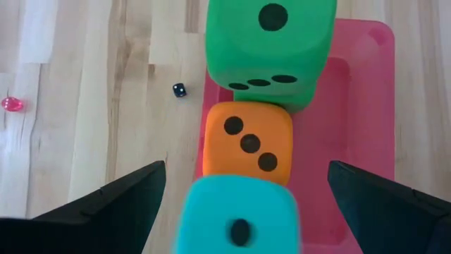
Prompt: Using the usual image convention with the origin at the top-left corner, which has a greater row index: the soft teal foam die seen at (236, 214) or the orange die seen at (246, 144)?
Response: The soft teal foam die

Prompt: If you crop this photo from the top edge downward, is the orange die seen at (246, 144) the last of the two to be cut away, compared with the soft teal foam die seen at (236, 214)?
Response: No

